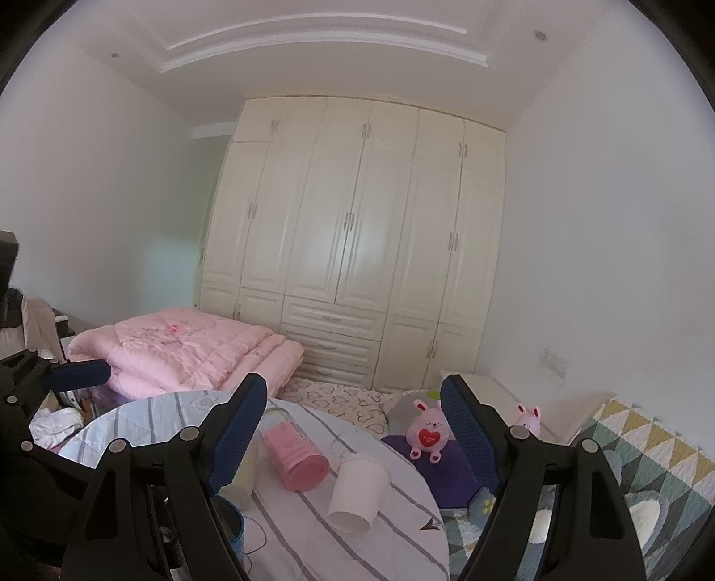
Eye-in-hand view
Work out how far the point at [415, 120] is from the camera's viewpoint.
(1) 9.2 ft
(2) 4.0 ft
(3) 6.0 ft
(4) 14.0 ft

3

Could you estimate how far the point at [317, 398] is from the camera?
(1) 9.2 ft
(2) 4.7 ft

2

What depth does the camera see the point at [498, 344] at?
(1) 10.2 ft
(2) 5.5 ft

2

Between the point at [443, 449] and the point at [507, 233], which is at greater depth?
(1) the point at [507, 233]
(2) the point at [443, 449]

1

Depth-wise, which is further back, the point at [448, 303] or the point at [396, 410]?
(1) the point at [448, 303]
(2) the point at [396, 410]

1

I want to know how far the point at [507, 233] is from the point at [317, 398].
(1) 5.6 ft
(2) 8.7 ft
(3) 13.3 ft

1

